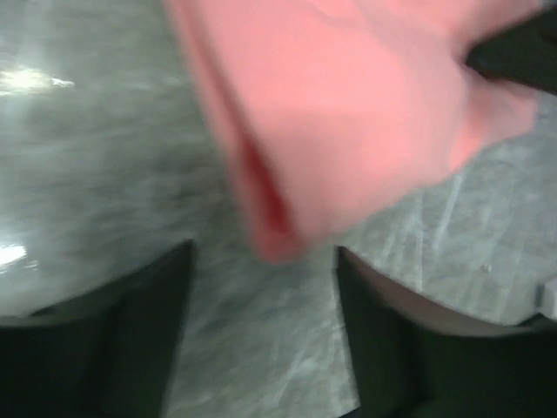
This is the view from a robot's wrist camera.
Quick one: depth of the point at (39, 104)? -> 11.9 centimeters
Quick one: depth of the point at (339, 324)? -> 21.3 centimeters
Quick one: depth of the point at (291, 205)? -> 17.3 centimeters
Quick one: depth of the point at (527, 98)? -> 25.9 centimeters
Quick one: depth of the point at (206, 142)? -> 15.2 centimeters
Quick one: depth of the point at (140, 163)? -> 13.9 centimeters
